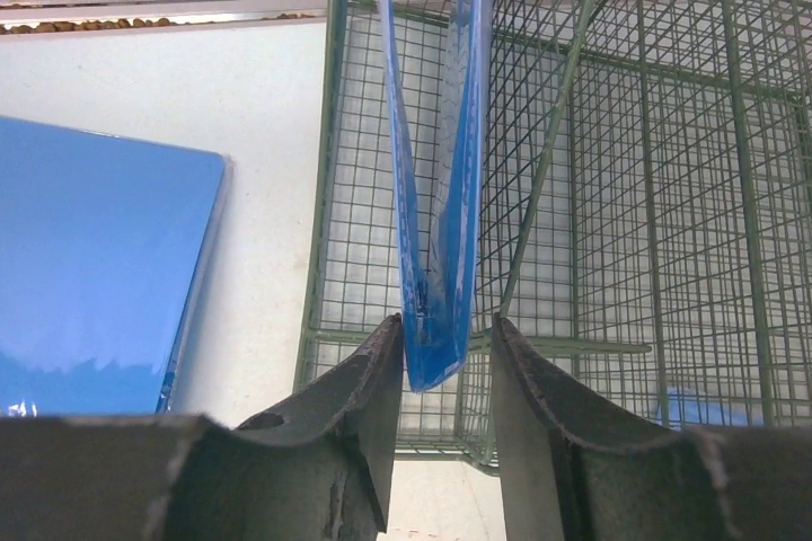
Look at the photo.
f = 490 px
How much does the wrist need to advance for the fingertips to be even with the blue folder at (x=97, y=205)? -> 12.3 cm
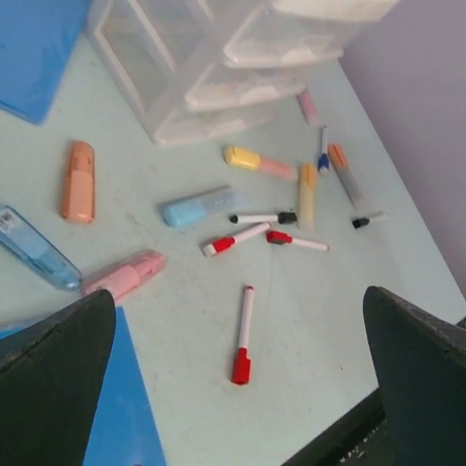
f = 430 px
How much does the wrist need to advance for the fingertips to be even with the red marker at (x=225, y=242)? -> 21.3 cm
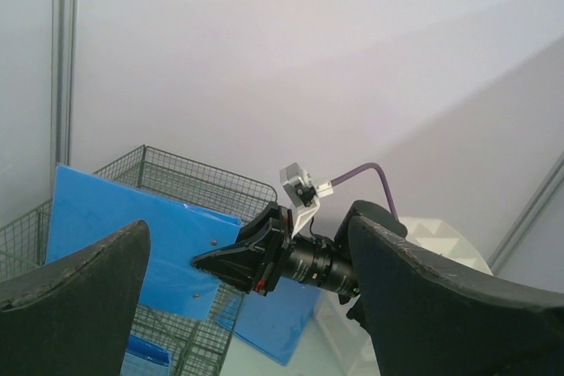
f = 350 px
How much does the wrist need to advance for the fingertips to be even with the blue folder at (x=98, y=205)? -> 15.8 cm
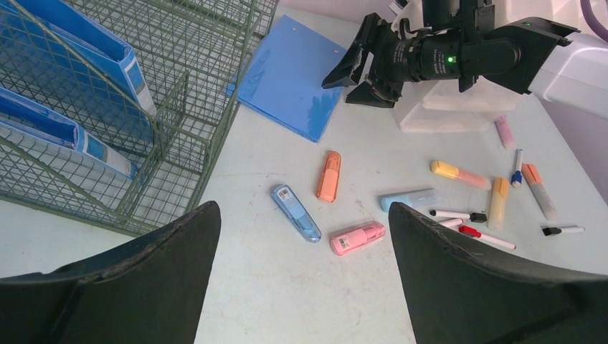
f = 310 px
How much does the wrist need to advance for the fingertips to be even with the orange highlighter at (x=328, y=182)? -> 18.2 cm
